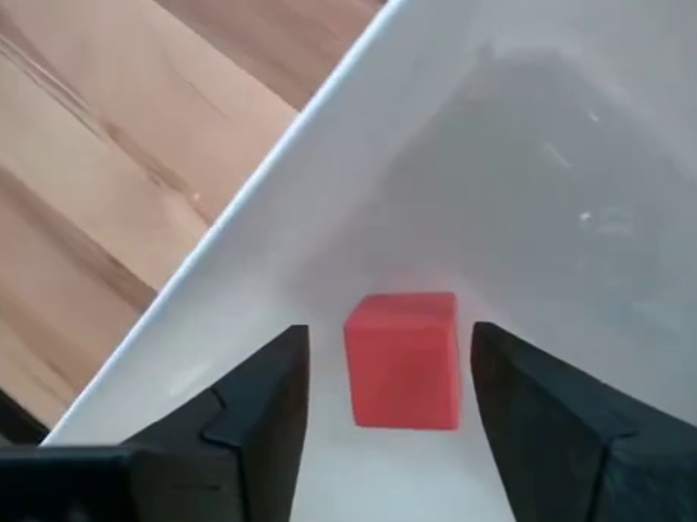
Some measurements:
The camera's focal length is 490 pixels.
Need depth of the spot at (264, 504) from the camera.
I'd say 70 millimeters.

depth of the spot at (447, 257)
I'd estimate 158 millimeters.

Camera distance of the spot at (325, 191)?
162 millimeters.

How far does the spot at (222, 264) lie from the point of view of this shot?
Estimated at 175 millimeters.

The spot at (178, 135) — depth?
173 millimeters or so.

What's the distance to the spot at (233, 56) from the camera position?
161 millimeters from the camera.

